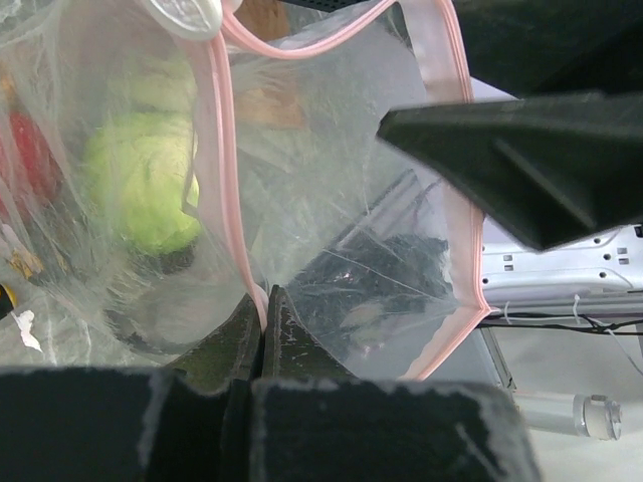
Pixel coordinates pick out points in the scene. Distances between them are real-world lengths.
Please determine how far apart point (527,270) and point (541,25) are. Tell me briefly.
The 3D distance between point (527,270) and point (541,25) comes to 0.339 meters.
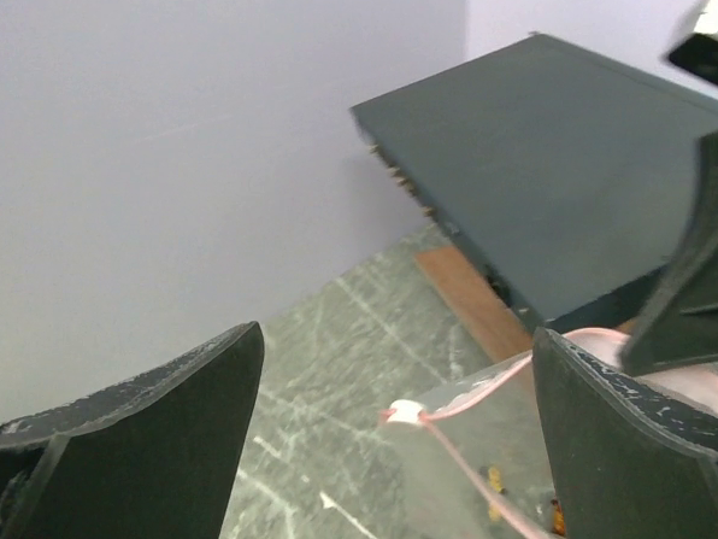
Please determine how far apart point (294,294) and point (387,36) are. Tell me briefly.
The 3D distance between point (294,294) and point (387,36) comes to 0.406 meters.
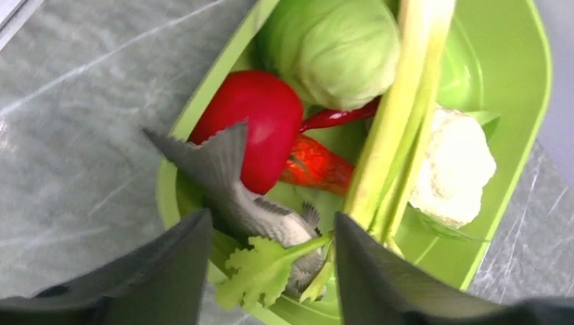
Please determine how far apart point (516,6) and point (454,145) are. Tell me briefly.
The 3D distance between point (516,6) and point (454,145) comes to 0.161 meters.
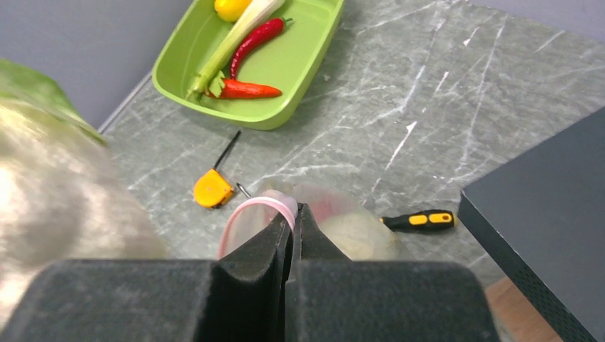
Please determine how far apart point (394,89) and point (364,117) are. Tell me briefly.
The 3D distance between point (394,89) and point (364,117) comes to 0.073 meters.
